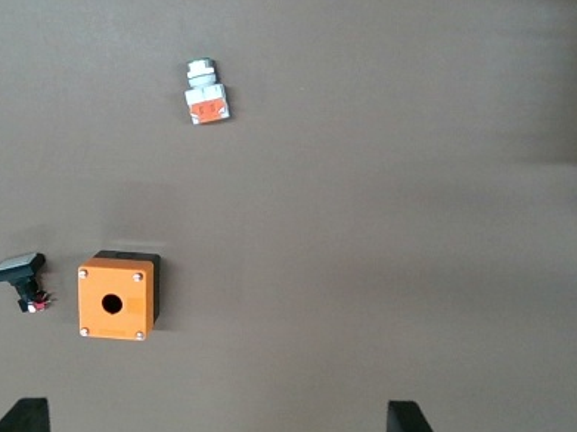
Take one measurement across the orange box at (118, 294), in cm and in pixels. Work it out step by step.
True size ≈ 9.1 cm
Edges: (117, 338), (119, 252)
Size in the image = sqrt((119 - 117)^2 + (338 - 252)^2) = 86 px
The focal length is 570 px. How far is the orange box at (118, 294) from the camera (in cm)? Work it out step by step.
Depth = focal length * true size / size in the image = 570 * 9.1 / 86 = 60.3 cm
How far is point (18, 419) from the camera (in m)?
0.14
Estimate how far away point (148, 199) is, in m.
0.63
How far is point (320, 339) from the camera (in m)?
0.65
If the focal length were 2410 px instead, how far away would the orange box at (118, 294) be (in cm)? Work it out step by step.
Depth = focal length * true size / size in the image = 2410 * 9.1 / 86 = 255.0 cm
